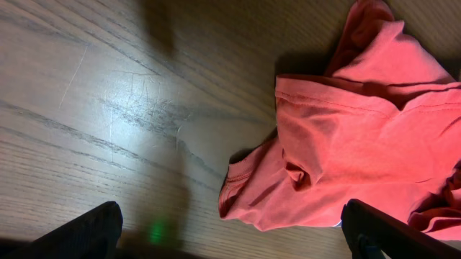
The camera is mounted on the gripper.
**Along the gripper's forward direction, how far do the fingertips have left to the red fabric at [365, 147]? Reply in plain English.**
Along where the gripper points, the separation between its tips and the red fabric is 121mm.

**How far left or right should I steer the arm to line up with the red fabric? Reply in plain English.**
Seen from the wrist camera, the red fabric is offset from the fingertips by 127mm to the right.

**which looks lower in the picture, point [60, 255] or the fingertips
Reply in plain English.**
In the picture, point [60, 255] appears lower than the fingertips.

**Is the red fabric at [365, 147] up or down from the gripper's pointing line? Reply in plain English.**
In the tool frame, the vertical direction toward the red fabric at [365, 147] is down.

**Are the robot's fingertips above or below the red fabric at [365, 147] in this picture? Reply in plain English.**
The robot's fingertips appear below the red fabric at [365, 147] in the picture.

